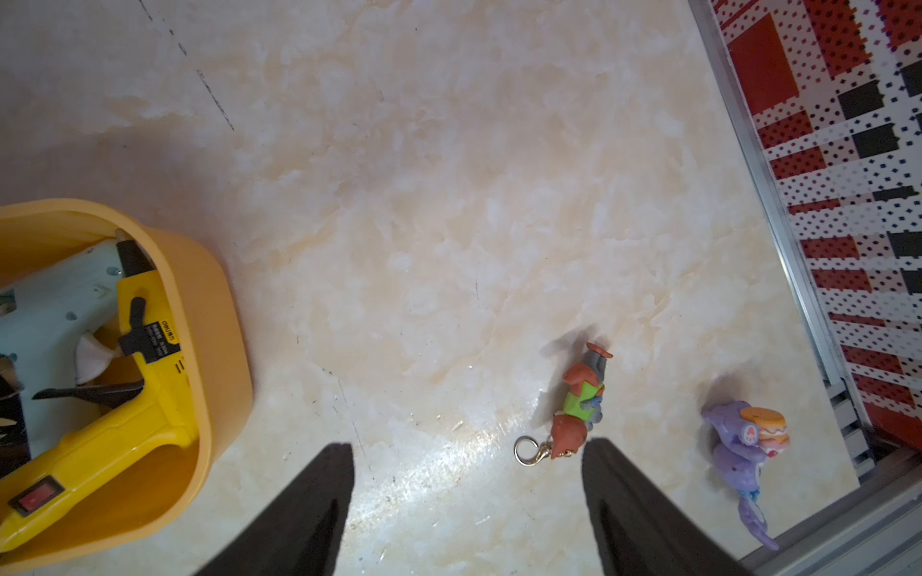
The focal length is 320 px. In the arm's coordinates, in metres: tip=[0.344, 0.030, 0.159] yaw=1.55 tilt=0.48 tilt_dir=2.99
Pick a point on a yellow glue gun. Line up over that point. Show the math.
Yellow glue gun: at (101, 457)
Where the gripper would land: (450, 358)
Gap right in the picture ≈ -0.196 m
Gap up in the picture ≈ -0.039 m
Picture right, in the arm's axes = (cos(yaw), sin(yaw)) = (cos(1.55), sin(1.55)) = (0.021, 1.000)
Picture up, in the arm's axes = (-sin(yaw), cos(yaw)) = (-1.000, 0.021)
Move = gap right · picture right + gap up · picture up = -0.196 · (0.021, 1.000) + (-0.039) · (-1.000, 0.021) = (0.035, -0.197) m
New position = tip + move = (0.344, 0.030) + (0.035, -0.197) = (0.379, -0.167) m
Distance to move = √(0.035² + (-0.197)²) = 0.200 m
Lined up to begin with (within 0.02 m)? 0.200 ≥ 0.02, so no
